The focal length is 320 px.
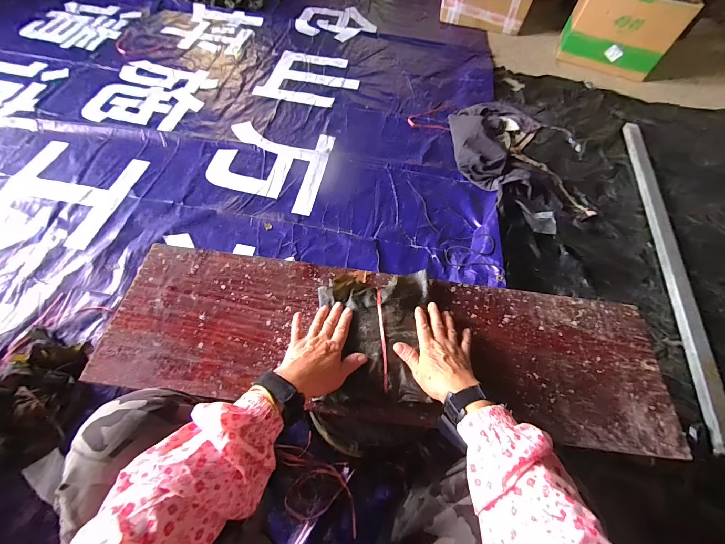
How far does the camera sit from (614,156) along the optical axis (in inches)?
52.64

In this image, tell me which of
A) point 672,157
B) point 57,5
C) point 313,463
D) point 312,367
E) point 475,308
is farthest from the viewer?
point 57,5

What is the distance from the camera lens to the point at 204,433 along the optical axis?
32.8 centimetres

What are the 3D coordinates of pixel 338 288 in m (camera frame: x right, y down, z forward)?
(-0.041, 0.028, 0.537)

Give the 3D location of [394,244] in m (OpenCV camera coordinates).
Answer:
(0.104, -0.090, 1.040)

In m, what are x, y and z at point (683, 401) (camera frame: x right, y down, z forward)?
(0.864, 0.350, 0.855)

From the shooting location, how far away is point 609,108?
1.483 m

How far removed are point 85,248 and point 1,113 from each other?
2.648 ft

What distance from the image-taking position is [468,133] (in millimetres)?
1233

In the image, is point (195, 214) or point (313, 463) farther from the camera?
point (195, 214)

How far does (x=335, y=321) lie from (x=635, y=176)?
140.8cm

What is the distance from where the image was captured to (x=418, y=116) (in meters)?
1.384

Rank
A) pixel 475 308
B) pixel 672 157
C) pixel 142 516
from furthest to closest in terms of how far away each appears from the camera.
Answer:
pixel 672 157
pixel 475 308
pixel 142 516

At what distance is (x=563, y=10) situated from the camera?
2017 mm

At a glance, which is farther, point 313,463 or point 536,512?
point 313,463

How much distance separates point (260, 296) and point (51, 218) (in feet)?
2.914

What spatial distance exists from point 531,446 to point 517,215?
899 mm

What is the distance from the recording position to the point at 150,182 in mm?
1083

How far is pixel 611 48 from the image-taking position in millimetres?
1576

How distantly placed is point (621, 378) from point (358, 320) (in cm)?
43.7

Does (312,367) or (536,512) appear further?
(312,367)

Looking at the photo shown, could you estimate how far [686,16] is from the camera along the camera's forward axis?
1397mm

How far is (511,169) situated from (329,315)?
1.022m
